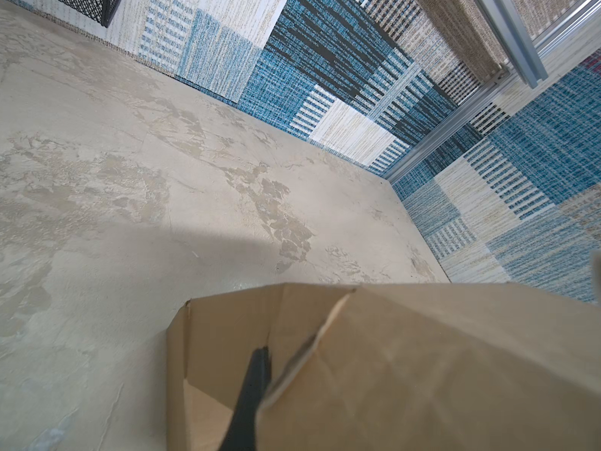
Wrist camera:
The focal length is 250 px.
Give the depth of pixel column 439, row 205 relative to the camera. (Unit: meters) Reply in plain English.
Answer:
Pixel column 439, row 205 sits about 0.78 m away.
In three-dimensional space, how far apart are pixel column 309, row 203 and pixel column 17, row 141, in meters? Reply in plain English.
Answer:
Straight line: 0.39 m.
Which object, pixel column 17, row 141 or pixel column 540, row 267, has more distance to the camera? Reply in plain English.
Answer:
The more distant is pixel column 540, row 267.
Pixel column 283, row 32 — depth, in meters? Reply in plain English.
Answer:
It's roughly 0.46 m from the lens.
